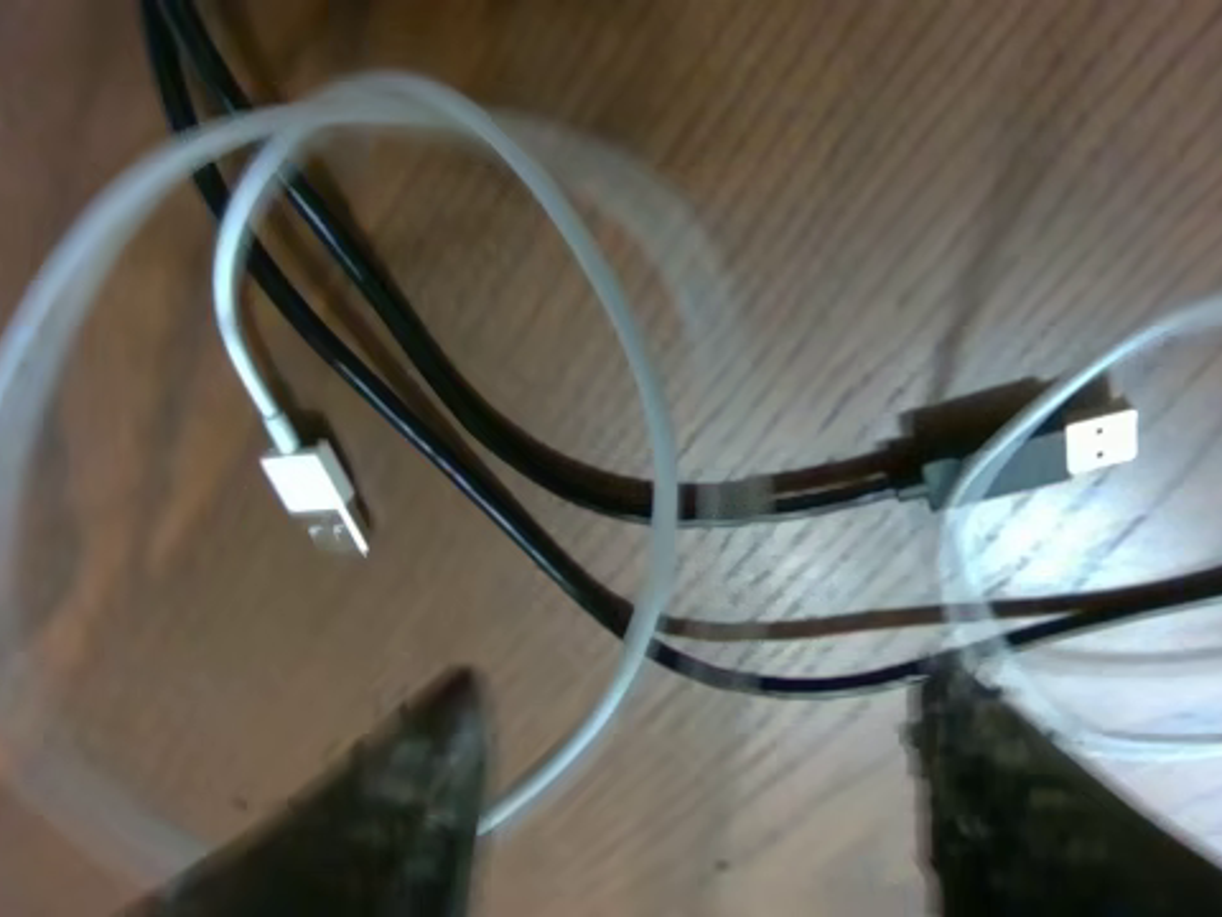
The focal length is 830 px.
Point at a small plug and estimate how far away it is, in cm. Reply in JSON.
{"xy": [306, 475], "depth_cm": 17.0}
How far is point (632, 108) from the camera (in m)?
0.138
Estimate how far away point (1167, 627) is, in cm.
18.1
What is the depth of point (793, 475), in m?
0.168
